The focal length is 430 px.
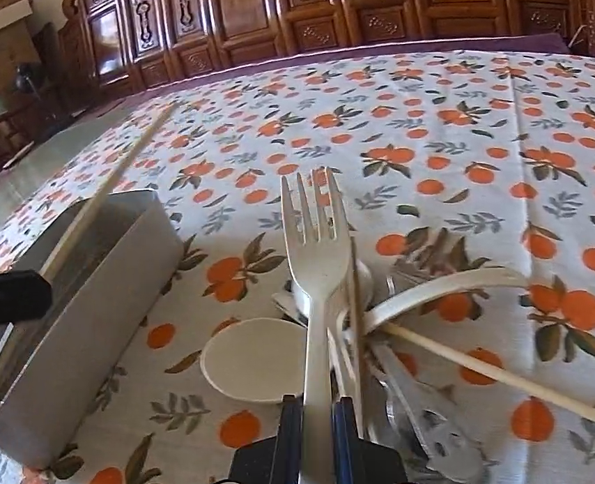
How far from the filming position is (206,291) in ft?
0.925

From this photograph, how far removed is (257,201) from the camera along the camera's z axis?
0.359 m

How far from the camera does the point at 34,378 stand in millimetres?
192

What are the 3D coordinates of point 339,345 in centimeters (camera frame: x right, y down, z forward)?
(1.7, 4.1, 16.8)

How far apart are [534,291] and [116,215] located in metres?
0.316

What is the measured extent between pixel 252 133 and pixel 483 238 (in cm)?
32.1

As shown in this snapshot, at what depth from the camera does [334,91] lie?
1.774ft

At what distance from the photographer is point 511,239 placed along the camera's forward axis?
0.798 feet

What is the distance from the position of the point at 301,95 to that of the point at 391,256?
36.9 centimetres

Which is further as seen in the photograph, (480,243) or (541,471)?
(480,243)

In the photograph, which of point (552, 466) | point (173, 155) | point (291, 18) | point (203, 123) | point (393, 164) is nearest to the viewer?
point (552, 466)

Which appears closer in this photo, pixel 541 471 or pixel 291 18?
pixel 541 471

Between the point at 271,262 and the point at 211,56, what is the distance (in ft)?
4.625

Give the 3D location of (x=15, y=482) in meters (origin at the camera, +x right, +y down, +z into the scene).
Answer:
(-0.179, 0.140, 0.192)

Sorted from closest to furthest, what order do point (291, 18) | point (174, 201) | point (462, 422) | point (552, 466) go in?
point (552, 466) < point (462, 422) < point (174, 201) < point (291, 18)

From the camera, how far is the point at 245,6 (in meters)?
1.329

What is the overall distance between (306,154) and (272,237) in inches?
4.95

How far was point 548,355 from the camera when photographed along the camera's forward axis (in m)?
0.174

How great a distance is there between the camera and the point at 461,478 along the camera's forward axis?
137 mm

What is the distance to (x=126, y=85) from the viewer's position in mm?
1692

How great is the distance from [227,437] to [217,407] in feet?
0.065

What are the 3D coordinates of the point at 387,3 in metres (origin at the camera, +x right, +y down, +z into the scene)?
(0.256, -0.733, 1.139)

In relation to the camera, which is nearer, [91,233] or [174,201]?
[91,233]
